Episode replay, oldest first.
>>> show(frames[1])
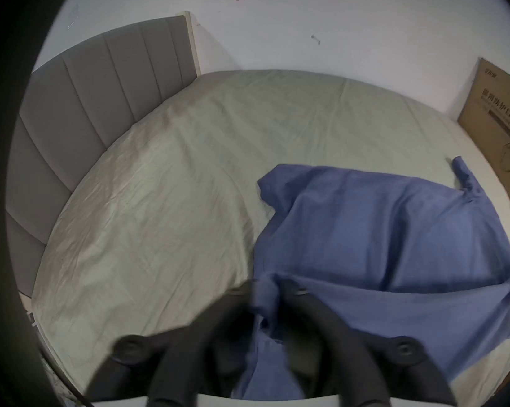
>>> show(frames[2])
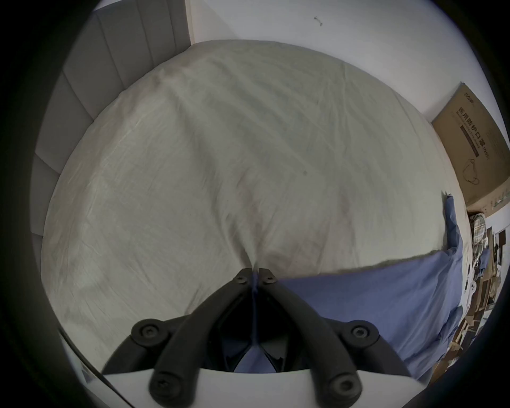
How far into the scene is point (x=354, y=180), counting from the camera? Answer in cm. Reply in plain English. It's 15.2 centimetres away.
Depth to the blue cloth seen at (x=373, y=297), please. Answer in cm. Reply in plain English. Maybe 11.1 centimetres.
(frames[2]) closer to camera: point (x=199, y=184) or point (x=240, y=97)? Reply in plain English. Pretty sure it's point (x=199, y=184).
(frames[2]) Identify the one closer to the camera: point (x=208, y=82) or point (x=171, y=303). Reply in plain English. Should be point (x=171, y=303).
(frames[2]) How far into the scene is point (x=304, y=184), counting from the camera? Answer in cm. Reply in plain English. Roughly 14.4 centimetres from the viewpoint.
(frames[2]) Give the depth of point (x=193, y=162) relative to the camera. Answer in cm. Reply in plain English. About 14.6 centimetres from the camera.
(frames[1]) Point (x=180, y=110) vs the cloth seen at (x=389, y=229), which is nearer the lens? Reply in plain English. The cloth seen at (x=389, y=229).
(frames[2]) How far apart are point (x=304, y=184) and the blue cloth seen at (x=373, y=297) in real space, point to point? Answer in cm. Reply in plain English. My estimate is 15.1 centimetres.
